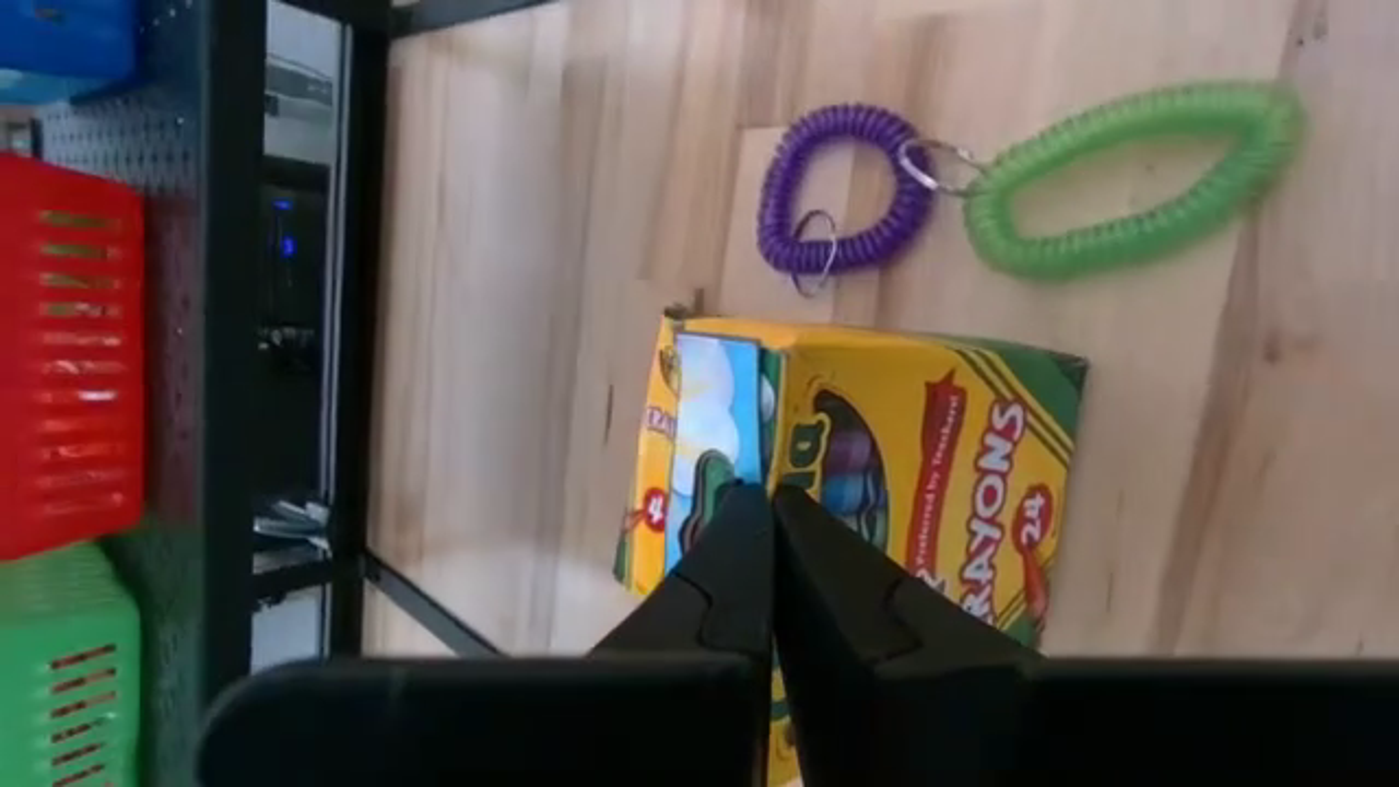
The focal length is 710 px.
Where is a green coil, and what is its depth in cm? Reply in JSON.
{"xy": [1251, 110], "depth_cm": 13.9}
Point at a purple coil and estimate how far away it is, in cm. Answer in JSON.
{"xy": [847, 121], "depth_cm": 19.5}
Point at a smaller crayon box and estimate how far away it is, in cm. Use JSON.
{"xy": [914, 425], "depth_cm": 12.2}
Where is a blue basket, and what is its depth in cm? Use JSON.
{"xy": [66, 36], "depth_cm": 17.0}
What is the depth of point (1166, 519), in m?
0.15
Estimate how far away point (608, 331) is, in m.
0.27
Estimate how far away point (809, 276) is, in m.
0.21
